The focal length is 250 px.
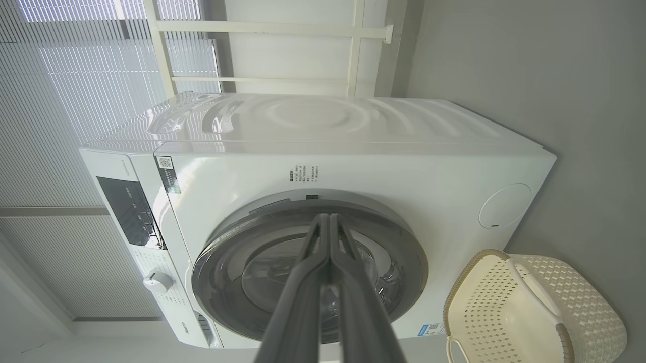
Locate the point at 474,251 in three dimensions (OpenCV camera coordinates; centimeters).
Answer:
(32.0, 14.8, 50.6)

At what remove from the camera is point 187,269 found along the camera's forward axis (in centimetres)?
48.4

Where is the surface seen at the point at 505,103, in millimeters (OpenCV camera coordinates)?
(428, -178, 556)

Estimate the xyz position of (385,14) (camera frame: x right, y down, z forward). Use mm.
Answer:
(262, -667, 977)

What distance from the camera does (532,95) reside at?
485 millimetres

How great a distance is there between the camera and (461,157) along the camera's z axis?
385 mm

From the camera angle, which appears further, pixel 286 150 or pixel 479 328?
pixel 479 328

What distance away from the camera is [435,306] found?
23.85 inches

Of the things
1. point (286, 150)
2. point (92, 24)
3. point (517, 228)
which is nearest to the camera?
point (286, 150)

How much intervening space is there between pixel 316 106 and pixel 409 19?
28.20 inches

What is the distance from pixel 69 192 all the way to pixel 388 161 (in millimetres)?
1702

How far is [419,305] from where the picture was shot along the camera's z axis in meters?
0.596

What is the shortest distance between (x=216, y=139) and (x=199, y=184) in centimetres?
7.5

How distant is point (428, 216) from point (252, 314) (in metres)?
0.428

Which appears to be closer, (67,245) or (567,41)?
(567,41)

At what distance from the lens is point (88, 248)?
1.473 metres

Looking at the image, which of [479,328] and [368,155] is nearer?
[368,155]

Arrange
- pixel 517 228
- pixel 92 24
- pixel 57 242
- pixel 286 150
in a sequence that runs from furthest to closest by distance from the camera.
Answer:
pixel 57 242, pixel 92 24, pixel 517 228, pixel 286 150

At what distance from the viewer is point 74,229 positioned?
4.574 ft

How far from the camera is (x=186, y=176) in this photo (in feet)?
1.239

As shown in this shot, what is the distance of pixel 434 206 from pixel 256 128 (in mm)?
345

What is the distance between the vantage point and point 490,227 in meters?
0.471

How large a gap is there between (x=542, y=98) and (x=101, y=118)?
61.23 inches
